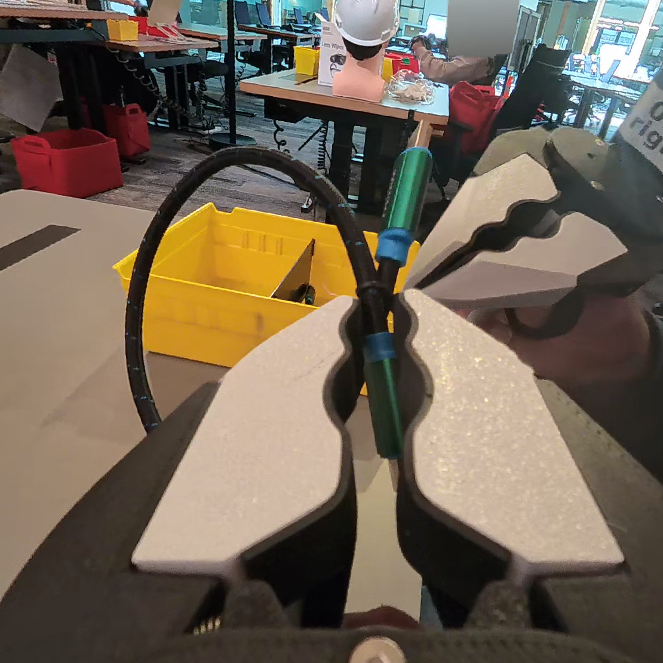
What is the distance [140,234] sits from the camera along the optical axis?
80.4cm

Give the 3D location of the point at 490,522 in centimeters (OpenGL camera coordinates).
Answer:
(2.3, -2.7, -6.5)

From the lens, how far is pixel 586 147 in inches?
8.61

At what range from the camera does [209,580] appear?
0.206 feet

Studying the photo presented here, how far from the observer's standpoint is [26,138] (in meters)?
2.617

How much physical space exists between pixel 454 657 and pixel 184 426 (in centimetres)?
5.6

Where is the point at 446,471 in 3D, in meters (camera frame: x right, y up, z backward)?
(0.018, -0.022, -0.073)

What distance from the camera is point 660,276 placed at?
262.0 centimetres

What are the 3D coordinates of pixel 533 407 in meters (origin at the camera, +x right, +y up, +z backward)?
(0.037, -0.014, -0.083)

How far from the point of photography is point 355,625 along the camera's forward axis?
30.9 cm

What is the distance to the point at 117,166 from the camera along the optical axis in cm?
293.8

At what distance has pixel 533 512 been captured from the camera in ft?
0.216

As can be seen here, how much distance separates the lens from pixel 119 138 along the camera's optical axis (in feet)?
11.351
